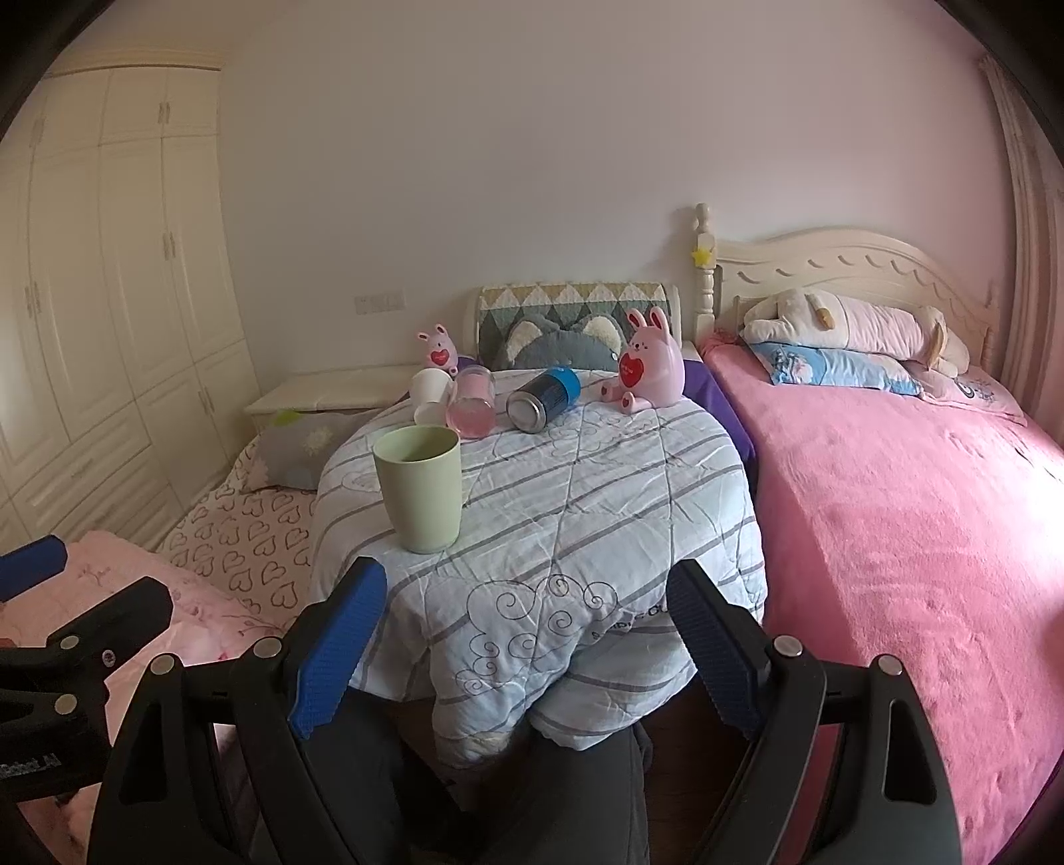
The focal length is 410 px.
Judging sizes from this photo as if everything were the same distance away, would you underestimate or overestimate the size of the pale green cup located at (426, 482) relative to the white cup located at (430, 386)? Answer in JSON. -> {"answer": "overestimate"}
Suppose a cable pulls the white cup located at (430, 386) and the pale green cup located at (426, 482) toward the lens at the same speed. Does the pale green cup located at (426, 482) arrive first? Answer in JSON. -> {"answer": "yes"}
